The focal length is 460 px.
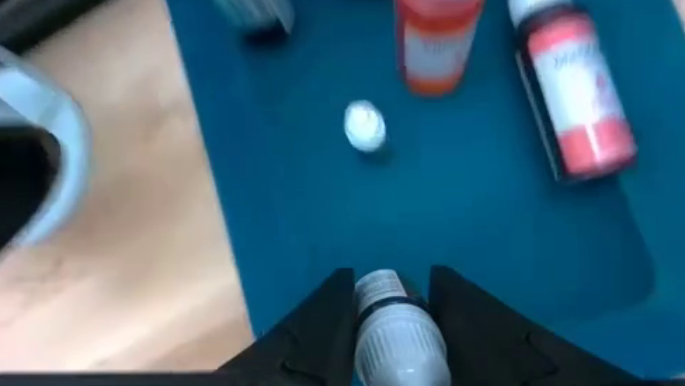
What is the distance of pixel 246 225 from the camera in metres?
0.20

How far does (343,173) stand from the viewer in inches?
9.49

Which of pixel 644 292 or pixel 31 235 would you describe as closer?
pixel 644 292

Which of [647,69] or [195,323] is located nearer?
[647,69]

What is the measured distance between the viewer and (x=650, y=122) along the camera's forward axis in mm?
190

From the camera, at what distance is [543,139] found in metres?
0.21

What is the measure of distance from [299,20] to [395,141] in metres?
0.09

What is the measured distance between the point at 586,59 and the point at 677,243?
0.298 ft

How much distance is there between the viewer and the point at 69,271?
0.842ft

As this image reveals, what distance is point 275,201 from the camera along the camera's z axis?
243 mm

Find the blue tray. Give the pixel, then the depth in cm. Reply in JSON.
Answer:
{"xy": [466, 221], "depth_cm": 22.9}

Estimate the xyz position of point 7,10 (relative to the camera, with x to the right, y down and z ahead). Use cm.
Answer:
(-19.3, -10.5, 27.0)

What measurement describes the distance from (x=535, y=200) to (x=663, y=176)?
55 millimetres

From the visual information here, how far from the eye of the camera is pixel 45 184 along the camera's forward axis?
20.9 centimetres

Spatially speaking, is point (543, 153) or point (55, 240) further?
point (55, 240)

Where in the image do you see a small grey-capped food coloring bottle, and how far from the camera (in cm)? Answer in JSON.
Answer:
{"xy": [397, 347], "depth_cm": 8.1}

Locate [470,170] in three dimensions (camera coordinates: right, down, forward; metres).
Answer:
(0.066, -0.011, 0.232)

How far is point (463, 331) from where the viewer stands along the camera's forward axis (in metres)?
0.08

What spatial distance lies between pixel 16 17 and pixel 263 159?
168mm
